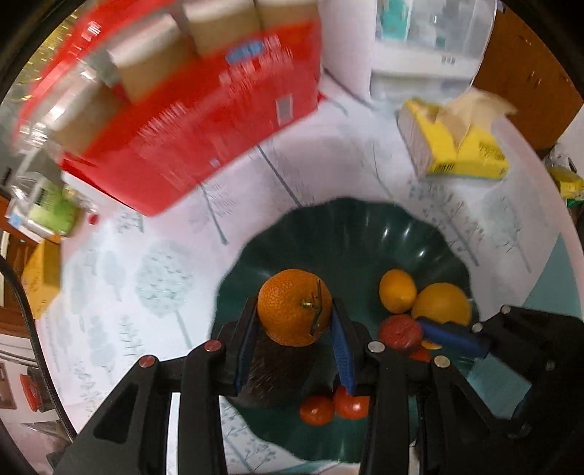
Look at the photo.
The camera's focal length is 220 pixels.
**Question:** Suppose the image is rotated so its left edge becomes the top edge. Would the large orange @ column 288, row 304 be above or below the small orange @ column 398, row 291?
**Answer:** above

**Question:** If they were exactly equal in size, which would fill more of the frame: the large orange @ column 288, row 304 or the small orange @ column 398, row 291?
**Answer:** the large orange

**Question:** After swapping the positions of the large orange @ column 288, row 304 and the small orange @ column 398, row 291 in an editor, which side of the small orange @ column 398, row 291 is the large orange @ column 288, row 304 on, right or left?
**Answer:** right

